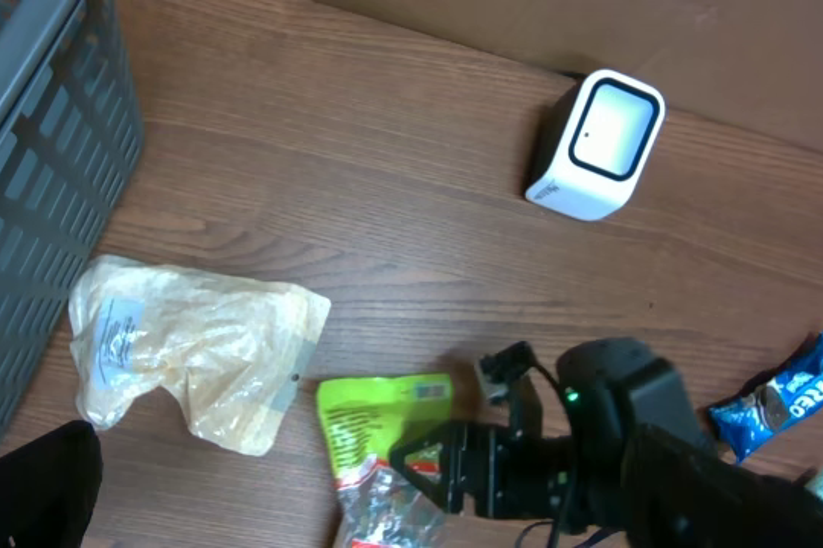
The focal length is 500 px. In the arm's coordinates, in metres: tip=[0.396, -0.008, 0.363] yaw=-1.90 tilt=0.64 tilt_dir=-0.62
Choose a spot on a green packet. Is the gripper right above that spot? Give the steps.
Green packet: at (377, 411)
Spot straight below the gripper: (269, 373)
Error right in the picture ~ 0.096 m
Error up in the picture ~ -0.035 m
Picture right, in the arm's axes = (cos(yaw), sin(yaw)) = (cos(-1.90), sin(-1.90)) = (-0.323, -0.946)
Picture up, in the arm's axes = (-sin(yaw), cos(yaw)) = (0.946, -0.323)
Move = error right * picture right + error up * picture up = 0.096 * (-0.323, -0.946) + (-0.035) * (0.946, -0.323) = (-0.064, -0.080) m
Target = tip + move = (0.396, -0.008) + (-0.064, -0.080) = (0.332, -0.088) m
Distance to move = sqrt((-0.064)**2 + (-0.080)**2) = 0.102 m
Lined up (within 0.02 m)? 0.102 >= 0.02, so no
